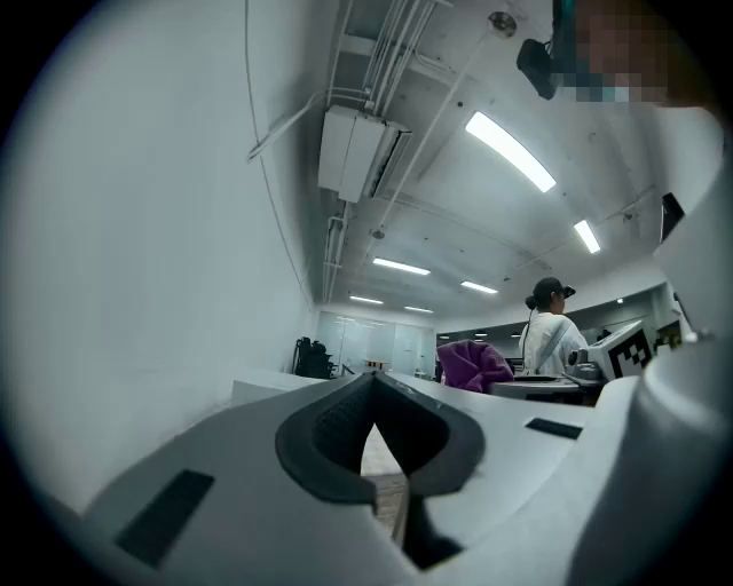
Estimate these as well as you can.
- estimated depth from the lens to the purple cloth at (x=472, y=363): 0.18 m.
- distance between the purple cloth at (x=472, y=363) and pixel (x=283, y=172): 1.77 m.
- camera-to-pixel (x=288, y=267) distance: 2.11 m.
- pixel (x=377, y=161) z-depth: 1.54 m.
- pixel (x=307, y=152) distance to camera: 1.66 m.
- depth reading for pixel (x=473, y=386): 0.16 m.
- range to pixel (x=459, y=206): 2.51 m.
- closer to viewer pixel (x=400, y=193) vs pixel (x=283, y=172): Pixel (x=283, y=172).
